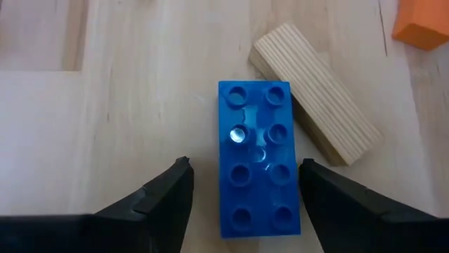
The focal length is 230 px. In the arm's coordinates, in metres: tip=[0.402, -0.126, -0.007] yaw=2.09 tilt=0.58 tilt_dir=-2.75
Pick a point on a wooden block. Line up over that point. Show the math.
Wooden block: at (344, 133)
Where the gripper would land: (247, 168)
Offset right in the picture: about 0.043 m
Offset up in the picture: about 0.015 m
Picture right, in the arm's axes = (cos(yaw), sin(yaw)) = (cos(2.09), sin(2.09)) = (-0.496, 0.868)
Picture up, in the arm's axes = (-sin(yaw), cos(yaw)) = (-0.868, -0.496)
Move = offset right * picture right + offset up * picture up = 0.043 * (-0.496, 0.868) + 0.015 * (-0.868, -0.496) = (-0.034, 0.030) m
Target = tip + move = (0.402, -0.126) + (-0.034, 0.030) = (0.368, -0.096) m
Length of the move = sqrt((-0.034)^2 + 0.030^2) = 0.045 m
Lined up before the move (within 0.02 m)? 0.045 >= 0.02, so no
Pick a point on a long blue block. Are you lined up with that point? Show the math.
Long blue block: at (259, 194)
Where the gripper would land: (247, 168)
Offset right in the picture: about 0.002 m
Offset up in the picture: about -0.011 m
Picture right, in the arm's axes = (cos(yaw), sin(yaw)) = (cos(2.09), sin(2.09)) = (-0.496, 0.868)
Picture up, in the arm's axes = (-sin(yaw), cos(yaw)) = (-0.868, -0.496)
Move = offset right * picture right + offset up * picture up = 0.002 * (-0.496, 0.868) + (-0.011) * (-0.868, -0.496) = (0.009, 0.007) m
Target = tip + move = (0.402, -0.126) + (0.009, 0.007) = (0.411, -0.119) m
Length of the move = sqrt(0.009^2 + 0.007^2) = 0.011 m
Lined up (within 0.02 m)? 0.011 < 0.02, so yes
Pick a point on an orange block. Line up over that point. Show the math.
Orange block: at (421, 25)
Where the gripper would land: (247, 168)
Offset right in the picture: about 0.091 m
Offset up in the picture: about 0.072 m
Picture right, in the arm's axes = (cos(yaw), sin(yaw)) = (cos(2.09), sin(2.09)) = (-0.496, 0.868)
Picture up, in the arm's axes = (-sin(yaw), cos(yaw)) = (-0.868, -0.496)
Move = offset right * picture right + offset up * picture up = 0.091 * (-0.496, 0.868) + 0.072 * (-0.868, -0.496) = (-0.108, 0.043) m
Target = tip + move = (0.402, -0.126) + (-0.108, 0.043) = (0.294, -0.083) m
Length of the move = sqrt((-0.108)^2 + 0.043^2) = 0.116 m
Lined up before the move (within 0.02 m)? 0.116 >= 0.02, so no
